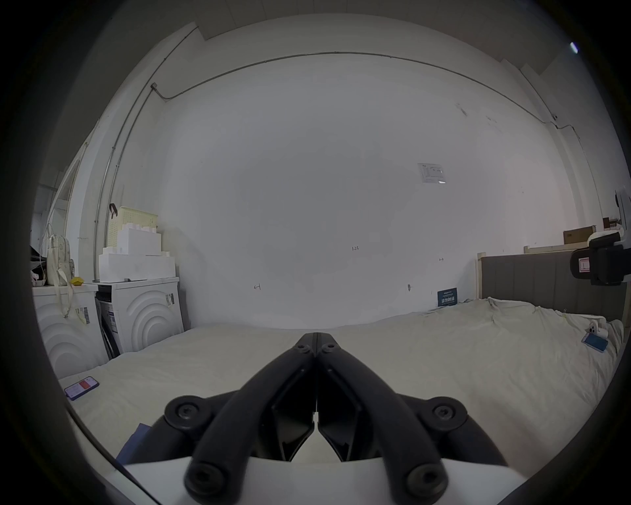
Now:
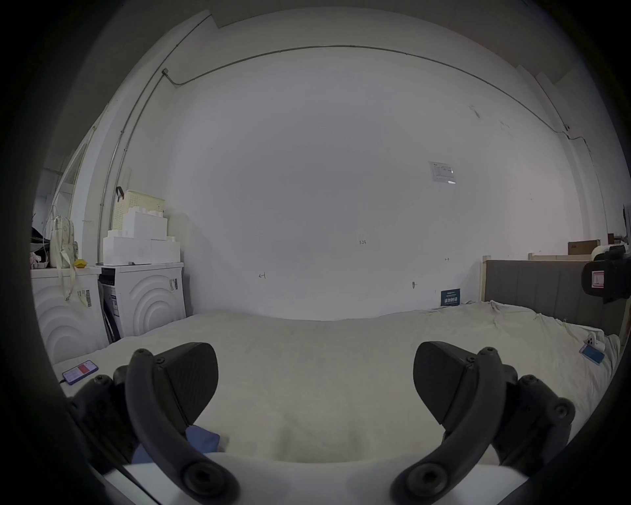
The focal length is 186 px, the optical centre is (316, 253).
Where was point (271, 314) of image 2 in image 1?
[269, 324]
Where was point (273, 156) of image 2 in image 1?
[263, 167]
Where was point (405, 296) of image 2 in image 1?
[401, 299]
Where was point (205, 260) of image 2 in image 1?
[200, 273]
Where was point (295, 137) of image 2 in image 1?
[283, 147]
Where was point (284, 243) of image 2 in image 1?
[277, 253]
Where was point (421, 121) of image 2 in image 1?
[408, 123]
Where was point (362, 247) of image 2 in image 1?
[355, 253]
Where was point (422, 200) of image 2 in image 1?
[413, 202]
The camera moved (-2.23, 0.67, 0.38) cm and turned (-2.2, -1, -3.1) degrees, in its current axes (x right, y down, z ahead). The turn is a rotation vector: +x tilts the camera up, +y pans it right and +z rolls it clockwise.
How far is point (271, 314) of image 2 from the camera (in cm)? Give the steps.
In image 1: (269, 324)
Lens distortion: small
Corrected for the turn = (269, 324) rotated by (2.2, 1, 3.1) degrees = (270, 313)
Disparity in x = 270 - 271 = -1 px, too small to triangulate
Estimated depth ~ 116.2 cm
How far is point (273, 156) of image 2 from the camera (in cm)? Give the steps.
In image 1: (263, 167)
Lens distortion: too large to triangulate
Estimated depth ~ 118.7 cm
